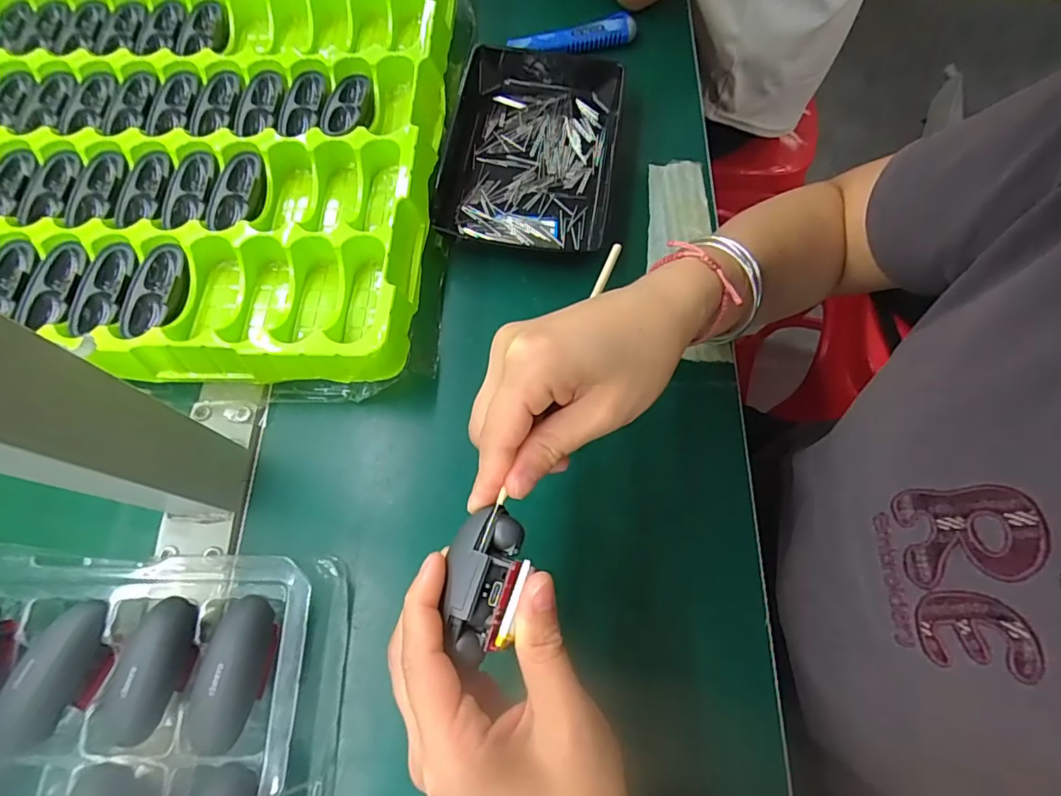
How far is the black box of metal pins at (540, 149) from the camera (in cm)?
39.5
